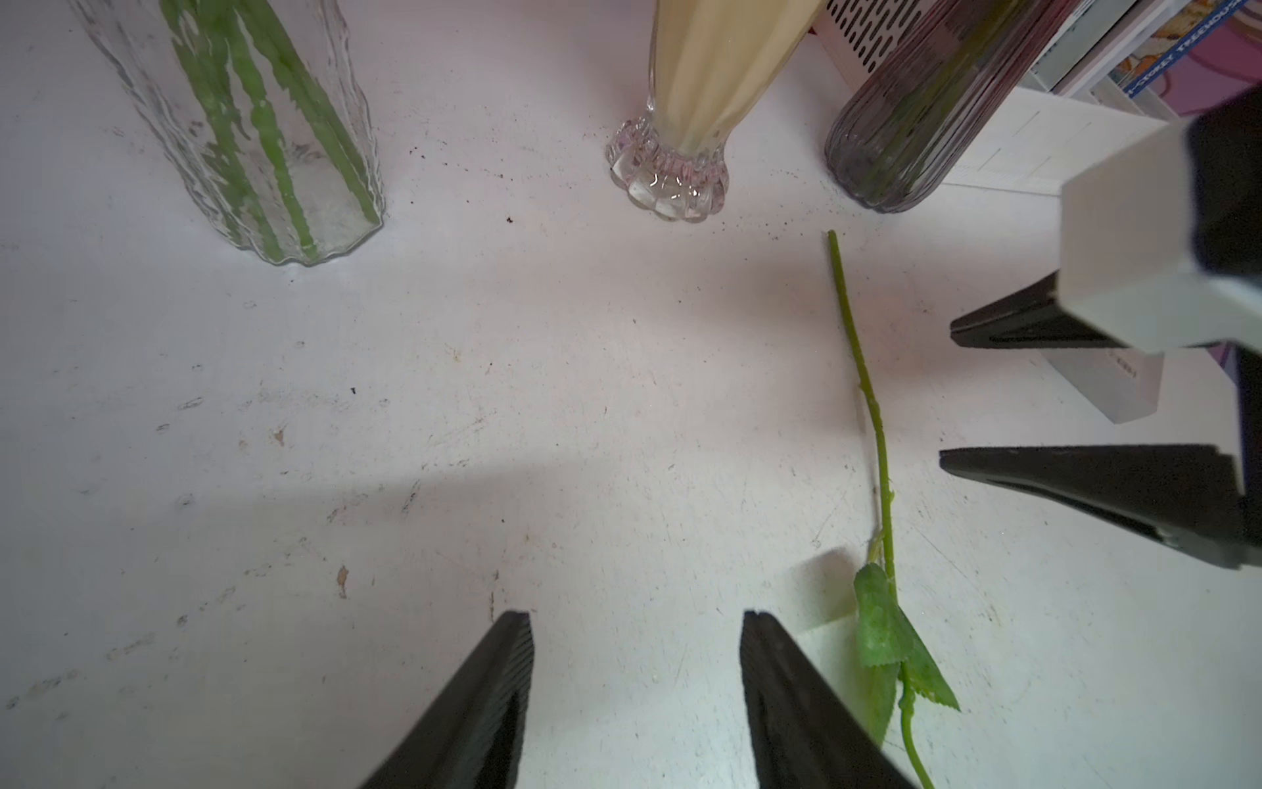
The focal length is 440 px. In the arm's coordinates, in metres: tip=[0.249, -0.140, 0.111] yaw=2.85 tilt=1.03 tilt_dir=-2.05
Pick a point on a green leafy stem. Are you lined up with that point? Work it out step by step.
Green leafy stem: at (896, 655)
Spot straight below the gripper: (561, 649)
Gap right in the picture: about 0.139 m
Gap up in the picture: about -0.002 m
Picture right, in the arm's axes = (cos(yaw), sin(yaw)) = (cos(2.85), sin(2.85)) = (-0.958, 0.287)
Picture up, in the arm's axes = (-sin(yaw), cos(yaw)) = (-0.287, -0.958)
Move = gap right * picture right + gap up * picture up = 0.139 * (-0.958, 0.287) + (-0.002) * (-0.287, -0.958) = (-0.133, 0.042) m
Goal = tip + move = (0.249, -0.140) + (-0.133, 0.042) = (0.116, -0.098) m
Length of the move = sqrt((-0.133)^2 + 0.042^2) = 0.139 m
Lined up (within 0.02 m)? 0.139 >= 0.02, so no
